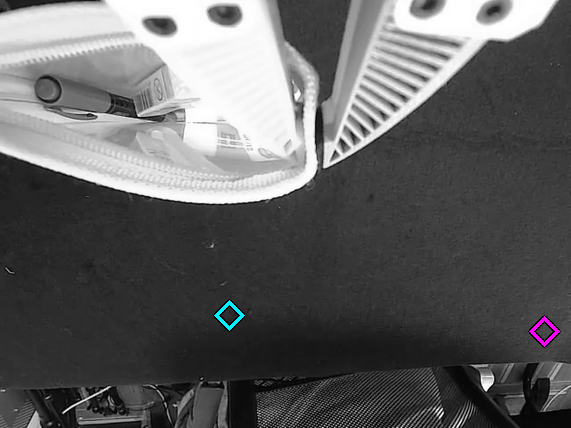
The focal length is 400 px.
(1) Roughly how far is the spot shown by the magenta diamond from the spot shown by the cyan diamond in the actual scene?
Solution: 0.350 m
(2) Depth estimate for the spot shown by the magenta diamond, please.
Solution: 0.456 m
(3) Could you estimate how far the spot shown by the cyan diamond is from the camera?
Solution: 0.401 m
